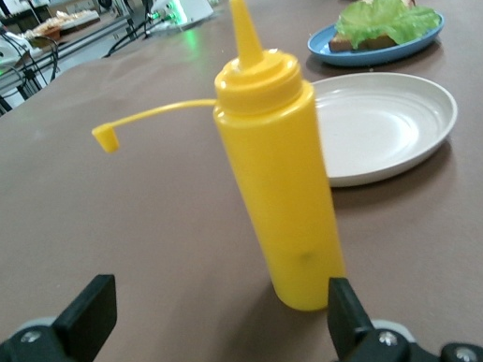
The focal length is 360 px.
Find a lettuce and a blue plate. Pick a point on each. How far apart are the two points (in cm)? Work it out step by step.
Lettuce: pixel (364, 21), depth ≈ 55.1 cm
Blue plate: pixel (354, 58), depth ≈ 49.1 cm
Gap across the image ≈ 8.0 cm
Depth gap = 55.1 - 49.1 = 6.0 cm
Distance = √(gap across the image² + depth gap²) = √(8.0² + 6.0²) = 10.0 cm
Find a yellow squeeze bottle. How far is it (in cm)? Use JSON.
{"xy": [264, 107], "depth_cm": 14.6}
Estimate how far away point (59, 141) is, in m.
0.579
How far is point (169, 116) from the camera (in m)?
0.544
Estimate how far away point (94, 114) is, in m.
0.646
